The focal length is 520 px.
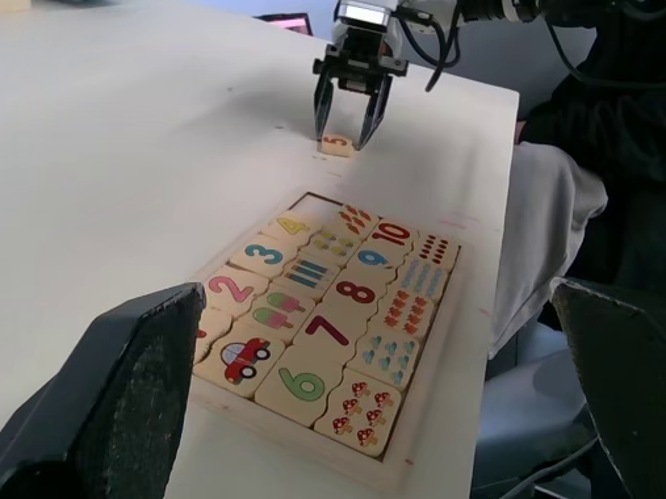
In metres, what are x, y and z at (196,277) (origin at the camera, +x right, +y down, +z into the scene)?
(-0.069, 0.015, 0.261)

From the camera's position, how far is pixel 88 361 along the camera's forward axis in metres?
0.066

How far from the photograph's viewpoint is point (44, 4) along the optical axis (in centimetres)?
68.5

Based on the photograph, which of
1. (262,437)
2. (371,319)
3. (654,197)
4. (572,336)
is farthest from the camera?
(654,197)

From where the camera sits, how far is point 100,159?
1.145ft

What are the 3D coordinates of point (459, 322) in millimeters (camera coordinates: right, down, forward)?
(68, 40, 278)

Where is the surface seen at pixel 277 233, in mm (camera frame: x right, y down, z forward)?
(-33, -10, 309)

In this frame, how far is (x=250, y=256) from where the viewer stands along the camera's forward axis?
0.284m

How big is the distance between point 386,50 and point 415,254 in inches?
8.36

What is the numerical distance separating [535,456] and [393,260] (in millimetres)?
256

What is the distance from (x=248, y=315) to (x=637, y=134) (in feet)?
2.896

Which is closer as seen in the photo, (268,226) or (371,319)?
(371,319)

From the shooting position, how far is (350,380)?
0.221 metres

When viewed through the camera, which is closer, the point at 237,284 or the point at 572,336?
the point at 572,336

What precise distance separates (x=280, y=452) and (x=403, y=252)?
6.33 inches

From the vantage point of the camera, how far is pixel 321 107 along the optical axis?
46.2cm

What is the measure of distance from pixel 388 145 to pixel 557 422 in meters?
0.282

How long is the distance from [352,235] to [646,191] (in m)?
0.797

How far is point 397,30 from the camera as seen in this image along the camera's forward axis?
17.19 inches

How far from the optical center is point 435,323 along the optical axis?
0.884ft

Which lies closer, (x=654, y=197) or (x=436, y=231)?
(x=436, y=231)

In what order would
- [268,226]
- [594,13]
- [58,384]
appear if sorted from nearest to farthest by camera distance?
[58,384]
[268,226]
[594,13]

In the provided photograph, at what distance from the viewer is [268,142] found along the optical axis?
0.430m
